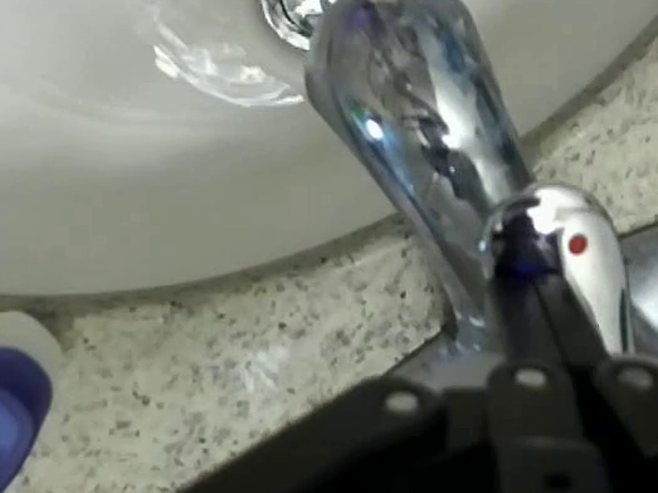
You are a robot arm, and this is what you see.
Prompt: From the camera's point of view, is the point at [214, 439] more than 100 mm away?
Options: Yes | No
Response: Yes

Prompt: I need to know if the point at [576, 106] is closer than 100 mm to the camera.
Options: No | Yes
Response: No

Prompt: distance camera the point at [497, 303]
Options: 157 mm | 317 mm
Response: 157 mm

